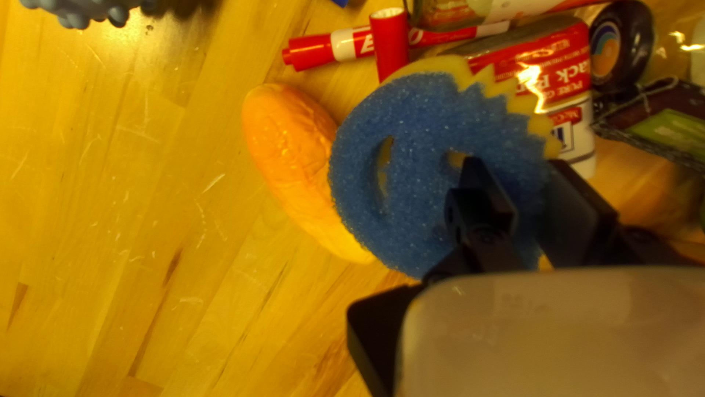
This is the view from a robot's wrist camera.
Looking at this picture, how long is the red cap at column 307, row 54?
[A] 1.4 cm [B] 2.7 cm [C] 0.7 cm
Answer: B
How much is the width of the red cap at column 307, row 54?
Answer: 1.6 cm
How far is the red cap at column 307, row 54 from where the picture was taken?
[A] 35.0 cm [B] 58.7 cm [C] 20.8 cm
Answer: C
